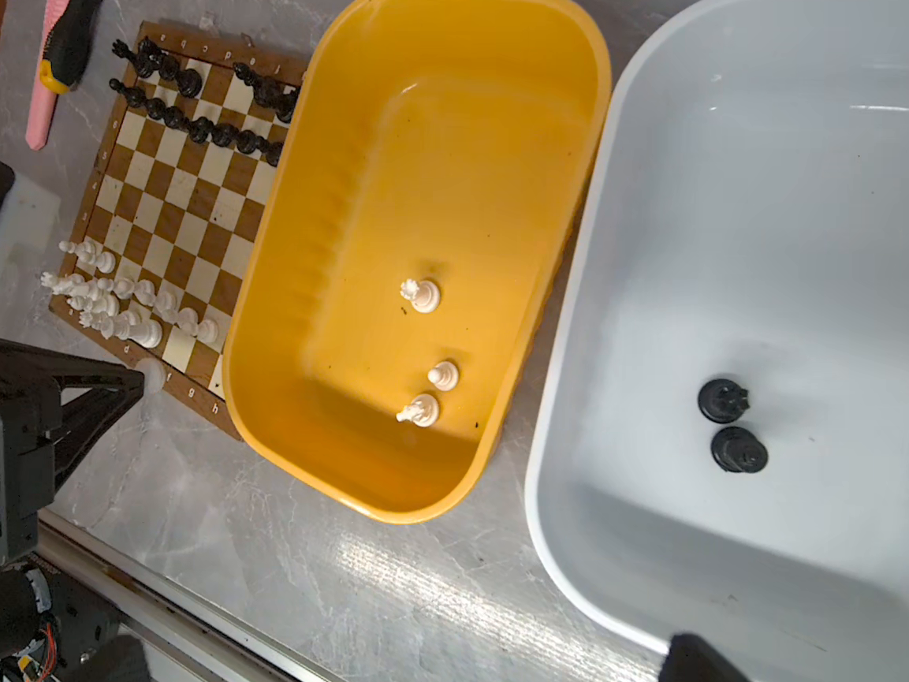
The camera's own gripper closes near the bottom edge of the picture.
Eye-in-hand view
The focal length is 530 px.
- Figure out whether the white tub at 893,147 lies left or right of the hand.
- right
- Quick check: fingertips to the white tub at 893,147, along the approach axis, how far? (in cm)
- 18.4 cm
